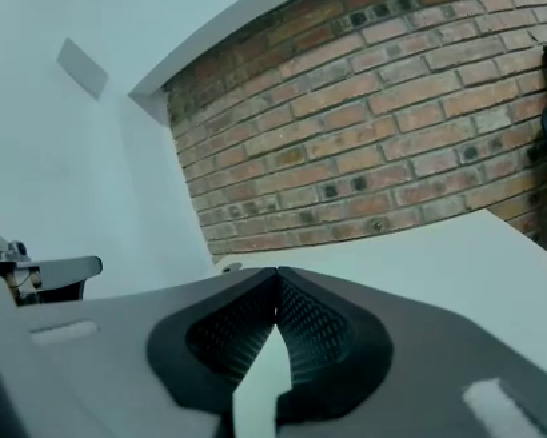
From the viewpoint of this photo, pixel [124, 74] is 489 millimeters away.
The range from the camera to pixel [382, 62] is 344 millimeters.
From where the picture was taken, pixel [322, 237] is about 565 millimeters away.
